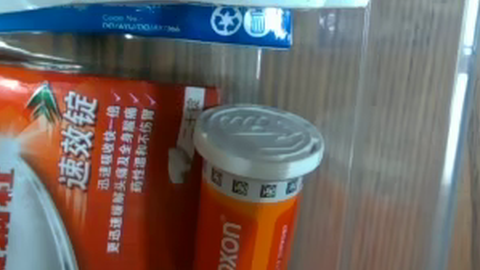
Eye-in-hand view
depth to the white cap (cm) ... 13.8
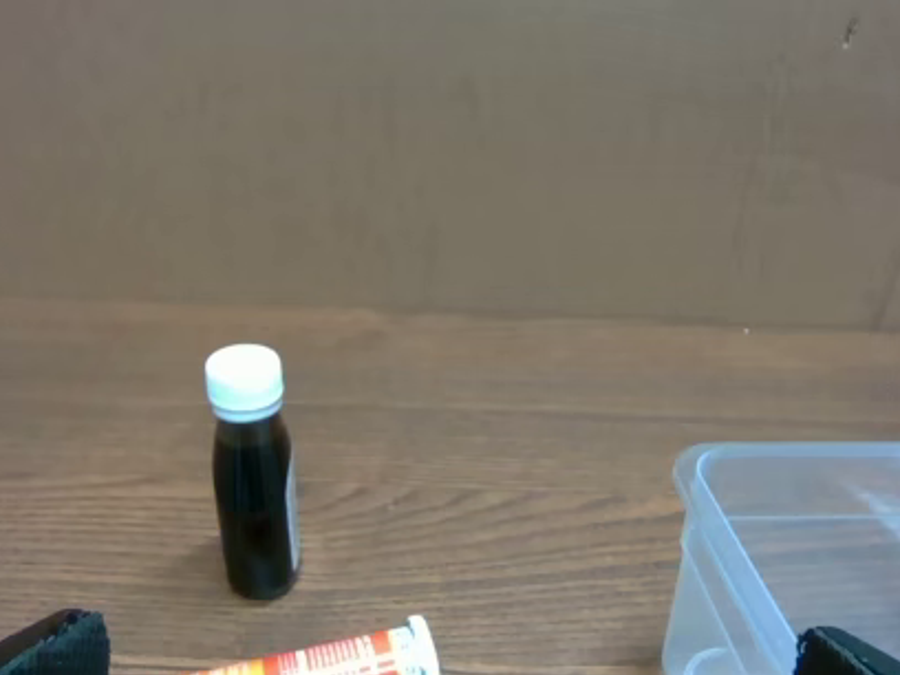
depth to the container near [839, 537] (cm) ... 28.3
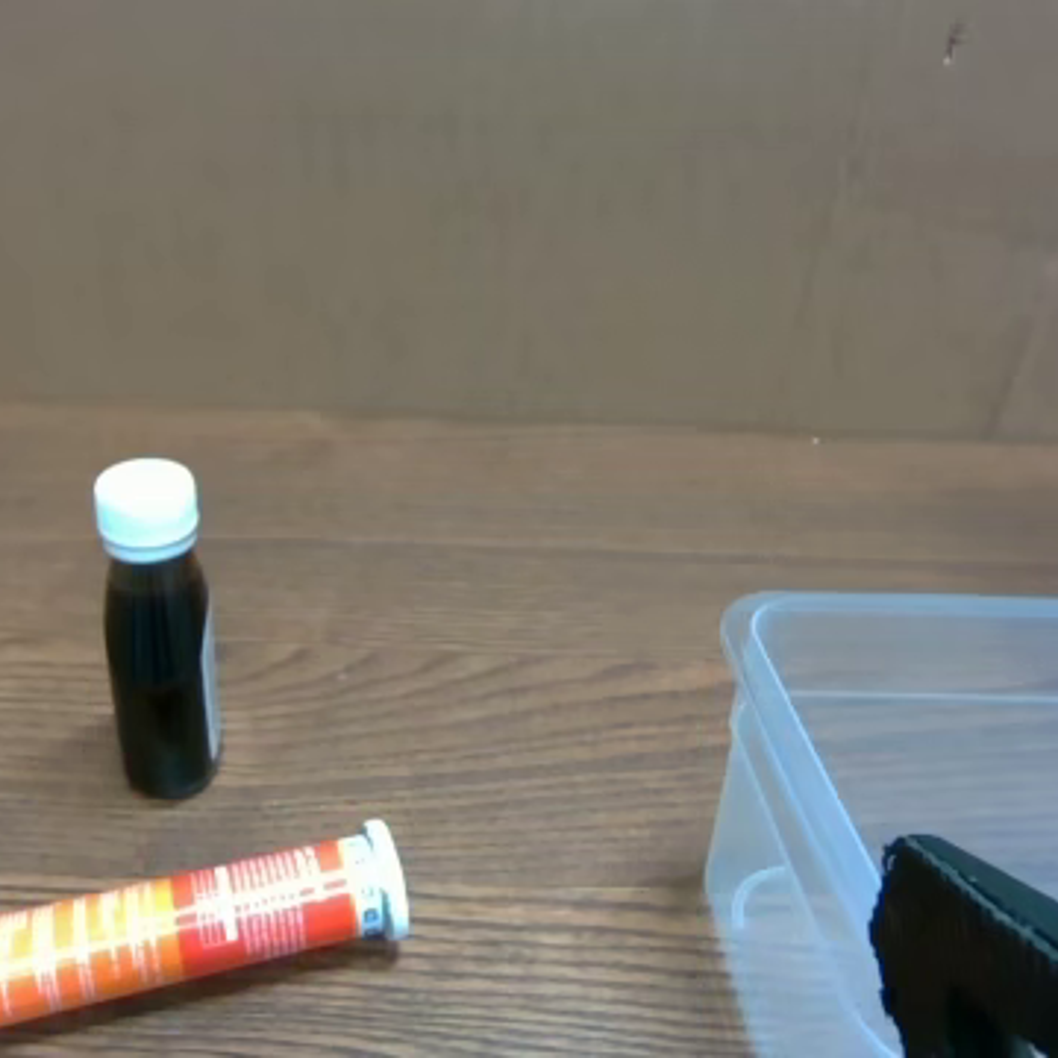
depth to the bottle near [157, 618] (cm) ... 29.1
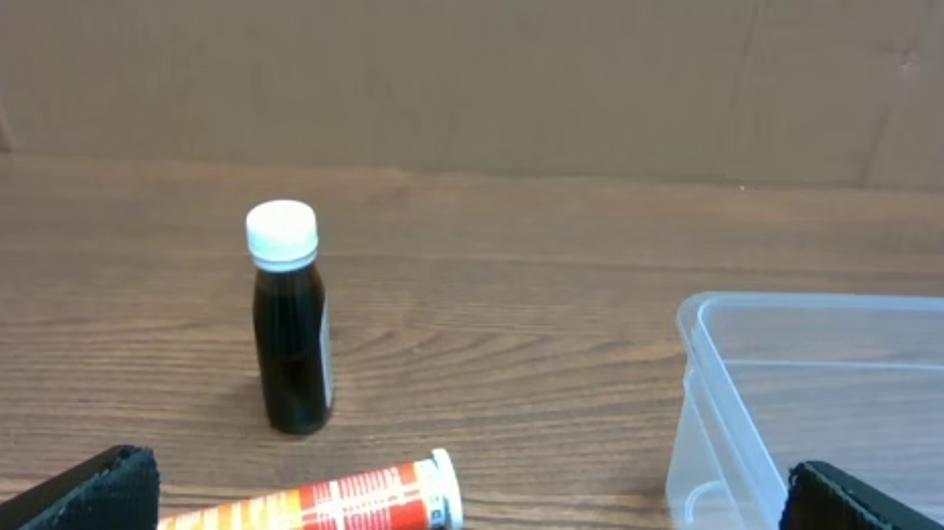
depth to the bottle near [290, 304] (cm) ... 29.0
